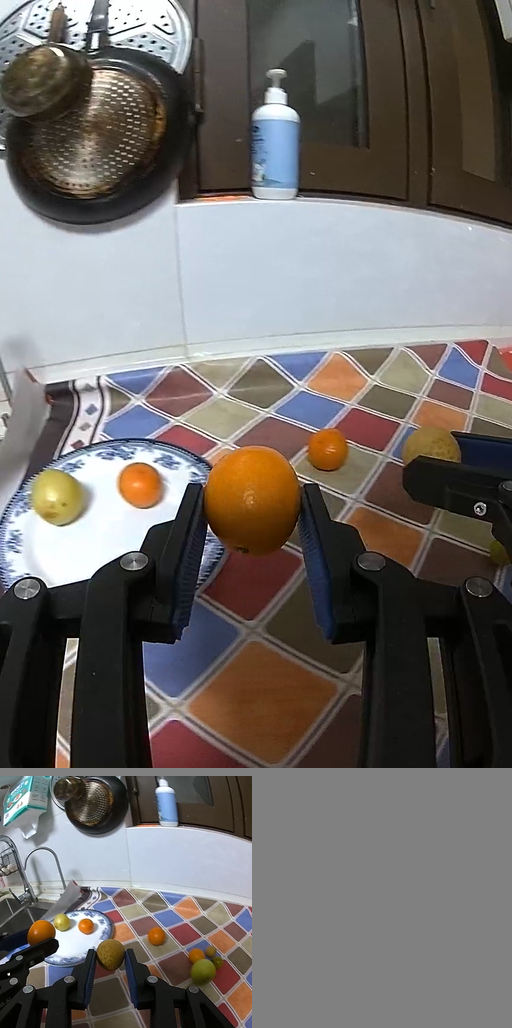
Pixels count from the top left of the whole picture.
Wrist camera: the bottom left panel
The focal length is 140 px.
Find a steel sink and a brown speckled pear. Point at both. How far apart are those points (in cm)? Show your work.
Steel sink: at (4, 913), depth ≈ 62.9 cm
Brown speckled pear: at (111, 955), depth ≈ 11.0 cm
Gap across the image ≈ 60.6 cm
Depth gap = 62.9 - 11.0 = 51.9 cm
Straight-line distance = sqrt(gap across the image^2 + depth gap^2) = sqrt(60.6^2 + 51.9^2) = 79.8 cm
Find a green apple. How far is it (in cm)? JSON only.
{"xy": [203, 970], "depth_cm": 18.4}
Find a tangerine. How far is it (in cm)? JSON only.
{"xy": [156, 936], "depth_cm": 28.7}
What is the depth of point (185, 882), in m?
0.389
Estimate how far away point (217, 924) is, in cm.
31.7
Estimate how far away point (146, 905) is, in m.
0.441
